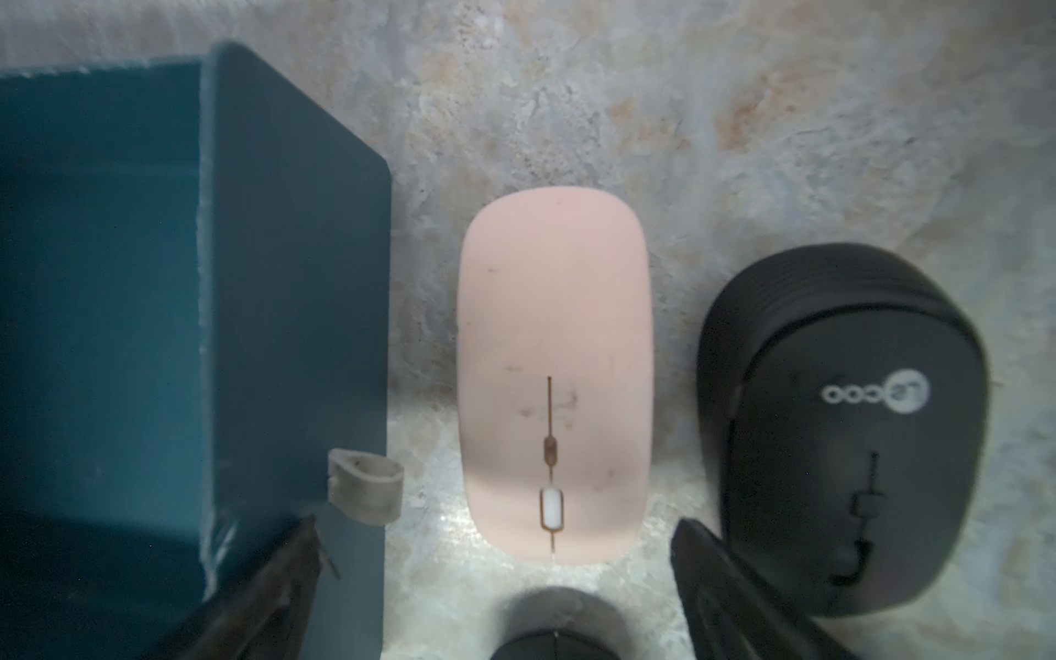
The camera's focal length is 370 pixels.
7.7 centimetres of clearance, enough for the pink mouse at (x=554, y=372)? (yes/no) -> Yes.
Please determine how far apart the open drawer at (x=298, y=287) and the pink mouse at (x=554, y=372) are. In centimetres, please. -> About 6.8 centimetres.
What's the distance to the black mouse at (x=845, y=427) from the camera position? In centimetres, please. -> About 8.7 centimetres.
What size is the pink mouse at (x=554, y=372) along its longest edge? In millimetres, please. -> About 108 millimetres.
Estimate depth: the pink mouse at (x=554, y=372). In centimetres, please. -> About 10.4 centimetres.
